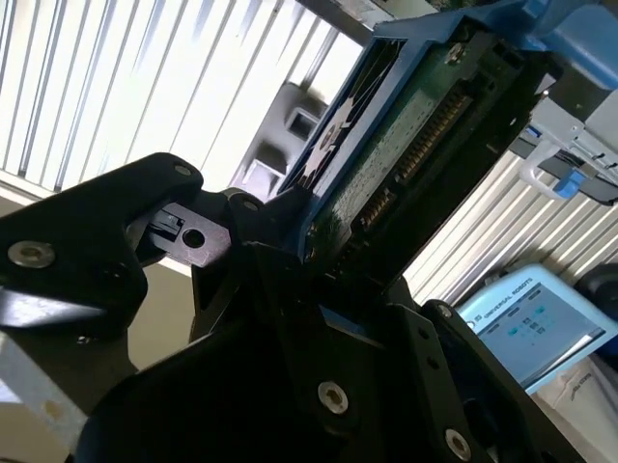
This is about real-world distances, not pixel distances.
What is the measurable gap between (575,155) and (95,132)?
18.35 inches

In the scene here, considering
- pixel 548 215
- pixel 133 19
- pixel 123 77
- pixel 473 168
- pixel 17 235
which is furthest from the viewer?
pixel 548 215

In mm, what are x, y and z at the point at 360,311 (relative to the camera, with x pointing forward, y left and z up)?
(109, -15, -22)

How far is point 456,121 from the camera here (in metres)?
0.091

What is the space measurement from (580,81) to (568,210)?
0.257 metres

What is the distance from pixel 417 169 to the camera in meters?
0.095

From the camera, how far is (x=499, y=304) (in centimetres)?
51.2

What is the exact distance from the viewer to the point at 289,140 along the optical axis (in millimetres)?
429

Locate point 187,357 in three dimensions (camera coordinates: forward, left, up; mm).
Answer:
(66, 21, -21)

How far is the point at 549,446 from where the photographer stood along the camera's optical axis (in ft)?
0.268

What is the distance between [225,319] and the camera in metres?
0.088

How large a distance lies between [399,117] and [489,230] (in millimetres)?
446

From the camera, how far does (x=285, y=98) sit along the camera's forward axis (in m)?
0.409

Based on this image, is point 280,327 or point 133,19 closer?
point 280,327

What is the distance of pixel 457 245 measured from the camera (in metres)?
0.510

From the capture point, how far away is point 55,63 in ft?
1.277

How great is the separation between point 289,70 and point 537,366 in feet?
1.838

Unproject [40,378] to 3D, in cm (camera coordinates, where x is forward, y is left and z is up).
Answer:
(5.6, 4.0, -2.1)

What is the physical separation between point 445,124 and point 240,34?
0.353 m

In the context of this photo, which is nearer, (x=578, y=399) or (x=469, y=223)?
(x=469, y=223)

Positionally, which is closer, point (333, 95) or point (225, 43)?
point (225, 43)

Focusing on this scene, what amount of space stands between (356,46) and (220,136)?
0.575 ft

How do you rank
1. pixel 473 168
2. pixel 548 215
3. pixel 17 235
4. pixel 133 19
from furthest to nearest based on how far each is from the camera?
pixel 548 215 > pixel 133 19 > pixel 473 168 > pixel 17 235
